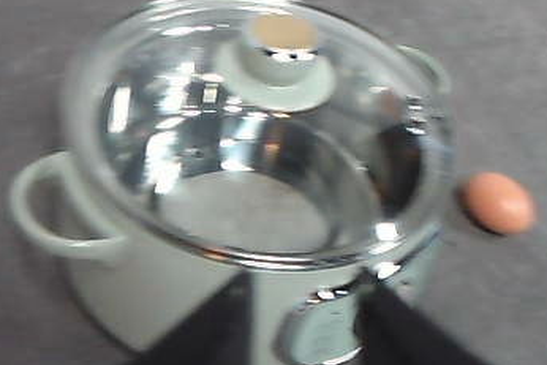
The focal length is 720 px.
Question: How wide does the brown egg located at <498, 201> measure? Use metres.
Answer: 0.058

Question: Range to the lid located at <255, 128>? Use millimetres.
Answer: 538

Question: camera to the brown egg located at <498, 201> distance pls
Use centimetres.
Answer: 57.3

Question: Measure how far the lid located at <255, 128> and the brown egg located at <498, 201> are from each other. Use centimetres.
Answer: 20.3

